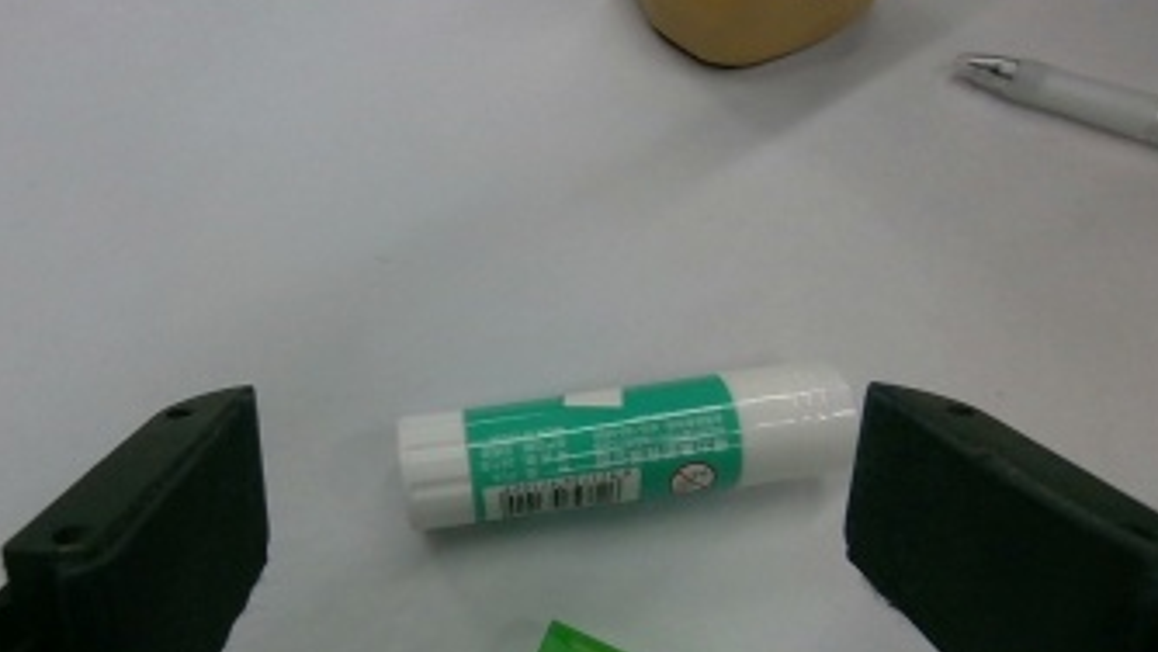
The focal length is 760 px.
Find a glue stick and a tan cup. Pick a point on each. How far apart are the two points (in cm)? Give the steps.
Glue stick: pixel (608, 449), depth ≈ 15.5 cm
Tan cup: pixel (740, 8), depth ≈ 21.5 cm
Gap in the image plane ≈ 12.9 cm
Depth gap = 21.5 − 15.5 = 6.0 cm
Straight-line distance = √(gap in the image plane² + depth gap²) = √(12.9² + 6.0²) = 14.2 cm
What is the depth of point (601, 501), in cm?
16.1
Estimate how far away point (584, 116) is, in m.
0.23
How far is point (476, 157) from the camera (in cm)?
22.2
